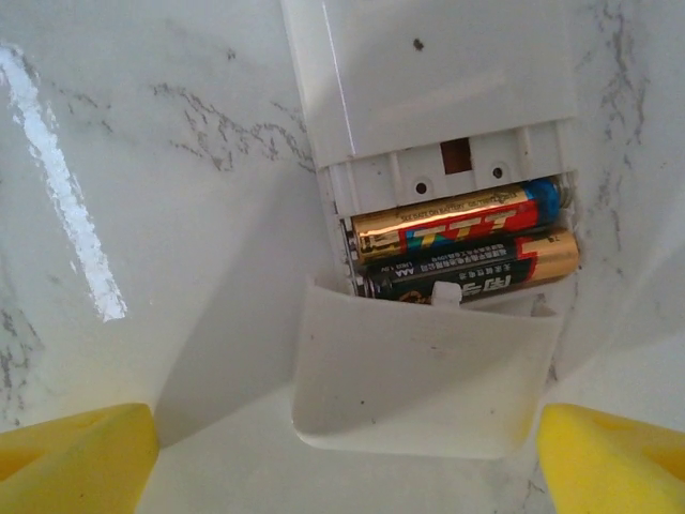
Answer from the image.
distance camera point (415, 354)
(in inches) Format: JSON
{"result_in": 3.1}
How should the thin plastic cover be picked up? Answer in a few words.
Gently by its edges, without bending
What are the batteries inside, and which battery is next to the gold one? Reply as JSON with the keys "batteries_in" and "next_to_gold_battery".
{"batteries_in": "open compartment of the white plastic device", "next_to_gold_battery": "mostly black battery"}
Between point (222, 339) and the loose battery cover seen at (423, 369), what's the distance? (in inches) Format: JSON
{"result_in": 1.7}
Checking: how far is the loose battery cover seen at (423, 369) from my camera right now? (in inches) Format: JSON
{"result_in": 3.1}
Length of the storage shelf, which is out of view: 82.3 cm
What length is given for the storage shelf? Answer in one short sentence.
The storage shelf is 82.3 cm long.
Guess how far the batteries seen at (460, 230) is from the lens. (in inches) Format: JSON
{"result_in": 3.3}
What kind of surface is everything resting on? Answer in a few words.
Shiny white marble-look surface
